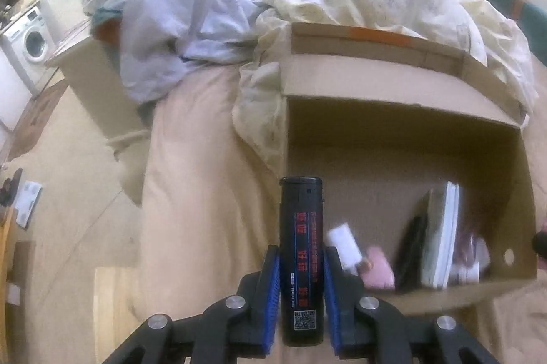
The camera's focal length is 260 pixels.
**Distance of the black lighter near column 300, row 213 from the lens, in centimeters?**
10.8 centimeters

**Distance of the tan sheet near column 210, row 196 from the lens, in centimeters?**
31.6 centimeters

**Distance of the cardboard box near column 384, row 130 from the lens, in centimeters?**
26.7 centimeters

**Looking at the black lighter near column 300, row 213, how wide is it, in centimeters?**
1.8 centimeters

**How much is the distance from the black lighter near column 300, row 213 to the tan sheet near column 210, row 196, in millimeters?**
239 millimeters

